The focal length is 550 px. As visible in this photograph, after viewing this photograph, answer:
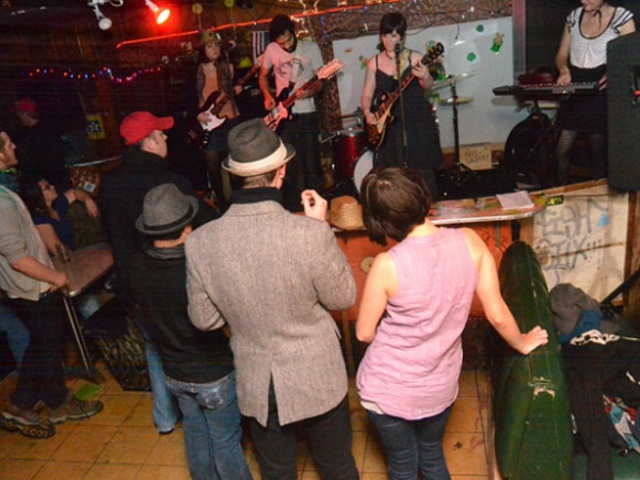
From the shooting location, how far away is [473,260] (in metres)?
1.89

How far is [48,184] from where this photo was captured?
156 inches

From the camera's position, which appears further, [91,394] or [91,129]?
[91,129]

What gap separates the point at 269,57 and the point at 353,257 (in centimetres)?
291

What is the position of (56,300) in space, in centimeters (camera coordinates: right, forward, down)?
(-166, 343, 38)

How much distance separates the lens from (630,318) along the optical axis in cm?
363

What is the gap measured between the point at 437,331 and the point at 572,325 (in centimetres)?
139

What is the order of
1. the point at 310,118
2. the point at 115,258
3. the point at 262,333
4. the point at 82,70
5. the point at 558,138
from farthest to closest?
the point at 82,70, the point at 310,118, the point at 558,138, the point at 115,258, the point at 262,333

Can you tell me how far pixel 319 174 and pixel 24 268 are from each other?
12.6ft

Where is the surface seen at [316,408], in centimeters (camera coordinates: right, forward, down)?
(-1, 203, 62)

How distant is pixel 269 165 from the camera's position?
1.90 metres

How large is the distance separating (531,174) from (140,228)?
15.2ft

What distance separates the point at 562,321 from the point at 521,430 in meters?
1.13

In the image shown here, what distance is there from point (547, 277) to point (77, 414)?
3348mm

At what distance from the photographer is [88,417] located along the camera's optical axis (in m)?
3.61

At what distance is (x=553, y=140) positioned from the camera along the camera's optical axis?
5605mm

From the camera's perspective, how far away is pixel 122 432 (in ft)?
11.3

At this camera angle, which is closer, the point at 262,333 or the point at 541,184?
the point at 262,333

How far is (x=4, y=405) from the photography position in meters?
3.86

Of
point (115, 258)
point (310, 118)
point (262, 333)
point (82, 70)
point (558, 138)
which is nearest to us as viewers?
point (262, 333)

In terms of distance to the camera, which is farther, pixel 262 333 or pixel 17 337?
pixel 17 337

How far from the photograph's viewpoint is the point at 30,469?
324 centimetres

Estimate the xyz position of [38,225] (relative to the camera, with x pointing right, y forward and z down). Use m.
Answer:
(-1.87, 3.64, -0.10)
